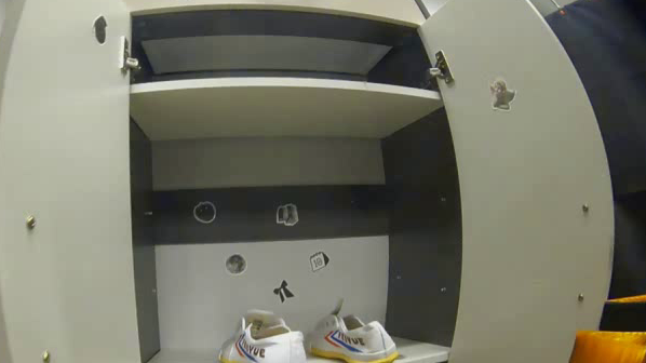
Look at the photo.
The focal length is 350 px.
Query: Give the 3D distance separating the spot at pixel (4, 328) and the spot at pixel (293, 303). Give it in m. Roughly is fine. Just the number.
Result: 0.61
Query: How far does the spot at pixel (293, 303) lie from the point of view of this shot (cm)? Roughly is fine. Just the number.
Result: 67
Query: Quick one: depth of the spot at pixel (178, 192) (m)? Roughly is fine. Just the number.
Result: 0.63
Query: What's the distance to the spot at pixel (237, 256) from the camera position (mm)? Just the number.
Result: 648
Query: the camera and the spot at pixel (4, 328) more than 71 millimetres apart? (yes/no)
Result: yes
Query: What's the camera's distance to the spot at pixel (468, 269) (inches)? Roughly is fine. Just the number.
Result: 20
